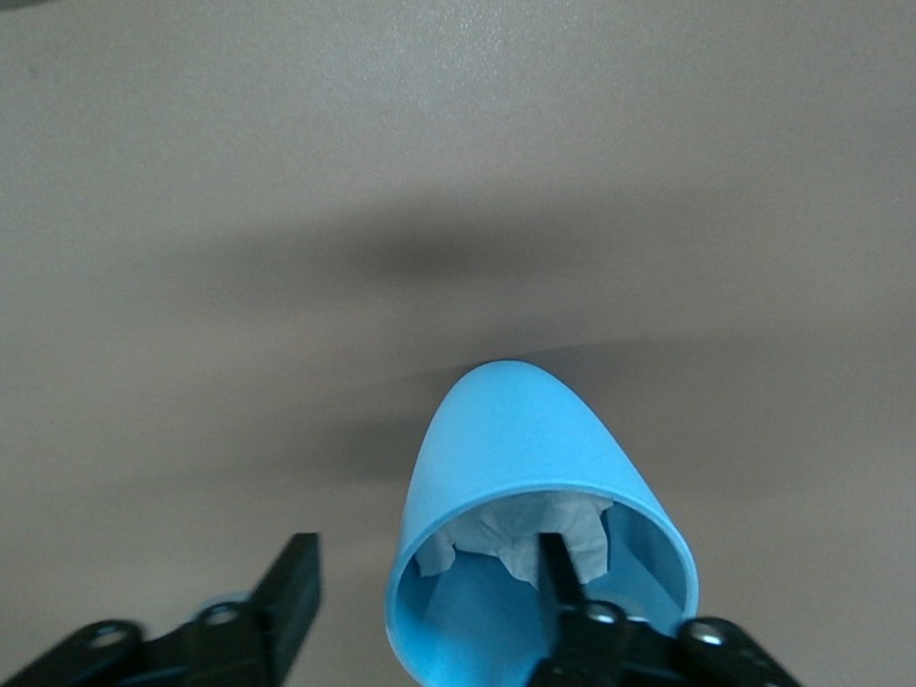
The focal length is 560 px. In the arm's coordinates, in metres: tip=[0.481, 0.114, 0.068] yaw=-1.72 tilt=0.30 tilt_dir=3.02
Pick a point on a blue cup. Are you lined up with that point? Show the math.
Blue cup: pixel (510, 432)
Spot straight below the gripper: (429, 533)
Gap right in the picture ≈ 0.024 m
Gap up in the picture ≈ 0.039 m
Picture right, in the arm's axes = (cos(yaw), sin(yaw)) = (cos(-1.72), sin(-1.72)) = (-0.149, -0.989)
Picture up, in the arm's axes = (-sin(yaw), cos(yaw)) = (0.989, -0.149)
Move = gap right × picture right + gap up × picture up = 0.024 × (-0.149, -0.989) + 0.039 × (0.989, -0.149) = (0.035, -0.030) m
Target = tip + move = (0.481, 0.114) + (0.035, -0.030) = (0.516, 0.084) m
Distance to move = √(0.035² + (-0.030)²) = 0.046 m
Lined up (within 0.02 m)? 0.046 ≥ 0.02, so no
